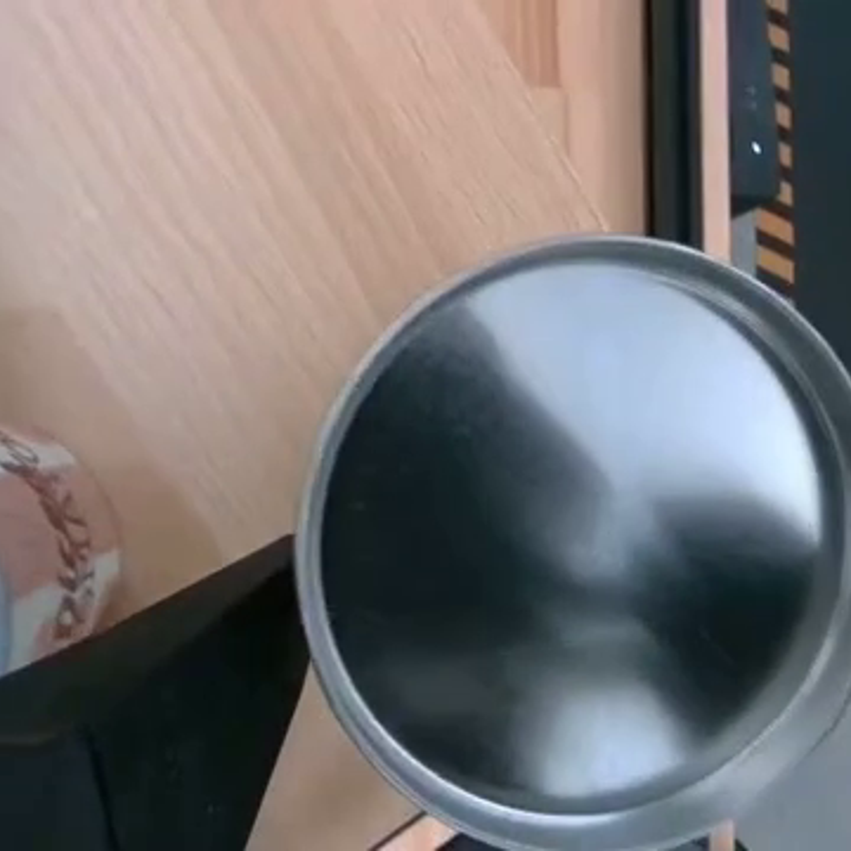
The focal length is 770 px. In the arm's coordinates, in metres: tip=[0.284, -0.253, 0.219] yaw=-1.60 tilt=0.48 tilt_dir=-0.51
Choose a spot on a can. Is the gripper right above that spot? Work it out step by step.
Can: at (596, 535)
Spot straight below the gripper: (593, 559)
Error right in the picture ≈ -0.004 m
Error up in the picture ≈ 0.005 m
Picture right, in the arm's axes = (cos(yaw), sin(yaw)) = (cos(-1.60), sin(-1.60)) = (-0.029, -1.000)
Picture up, in the arm's axes = (-sin(yaw), cos(yaw)) = (1.000, -0.029)
Move = error right × picture right + error up × picture up = -0.004 × (-0.029, -1.000) + 0.005 × (1.000, -0.029) = (0.005, 0.004) m
Goal = tip + move = (0.284, -0.253) + (0.005, 0.004) = (0.289, -0.249) m
Length of the move = √(0.005² + 0.004²) = 0.006 m
Lined up (within 0.02 m)? 0.006 < 0.02, so yes
